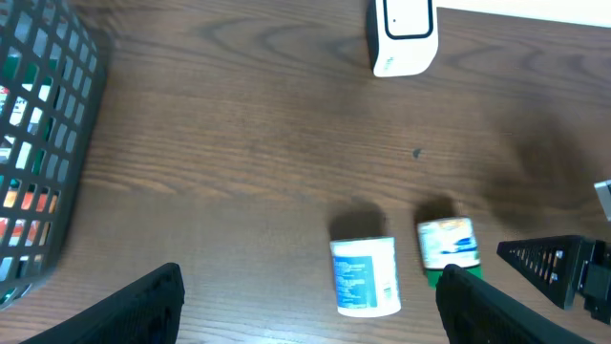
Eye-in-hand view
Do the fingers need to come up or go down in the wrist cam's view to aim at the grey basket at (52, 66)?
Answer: up
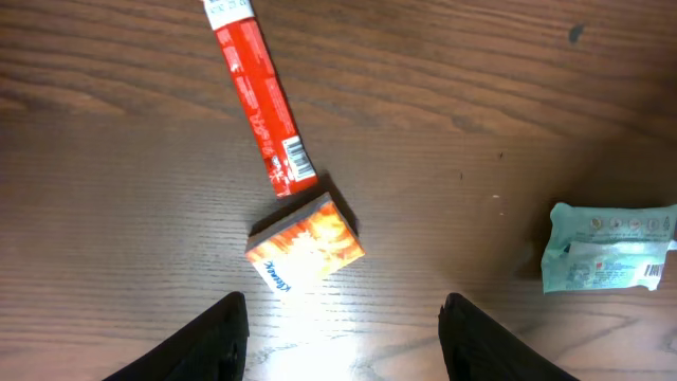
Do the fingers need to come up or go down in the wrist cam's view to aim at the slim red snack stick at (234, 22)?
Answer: up
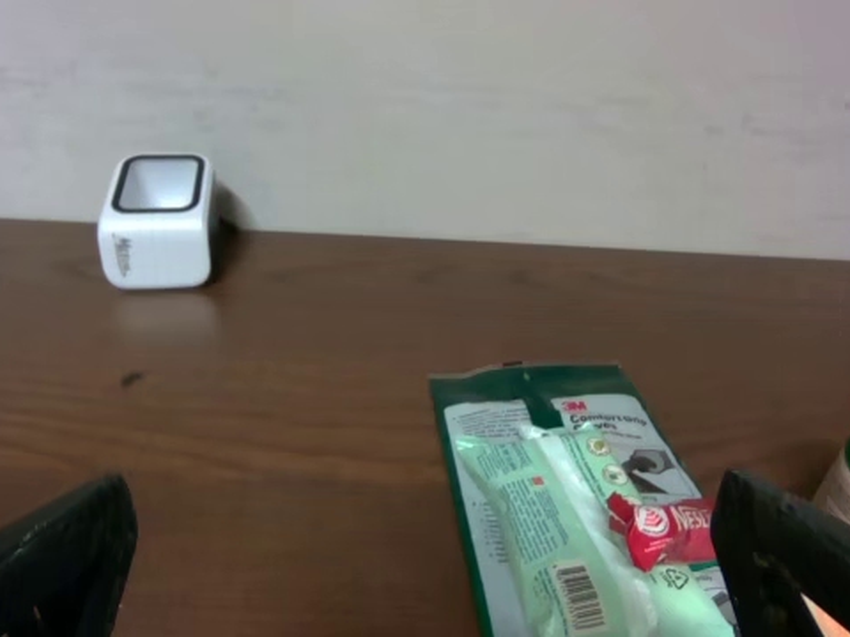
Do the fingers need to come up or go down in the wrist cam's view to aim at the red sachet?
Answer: down
